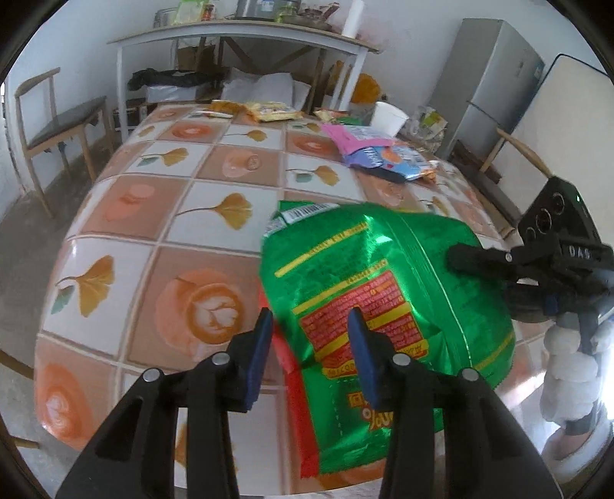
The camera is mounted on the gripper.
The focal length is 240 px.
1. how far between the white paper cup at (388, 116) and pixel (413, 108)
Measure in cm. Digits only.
188.8
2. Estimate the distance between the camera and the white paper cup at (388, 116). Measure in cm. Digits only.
39.1
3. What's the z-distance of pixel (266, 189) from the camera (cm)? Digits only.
24.2
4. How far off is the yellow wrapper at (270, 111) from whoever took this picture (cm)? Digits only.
37.5
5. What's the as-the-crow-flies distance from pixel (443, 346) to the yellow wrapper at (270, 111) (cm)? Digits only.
44.2
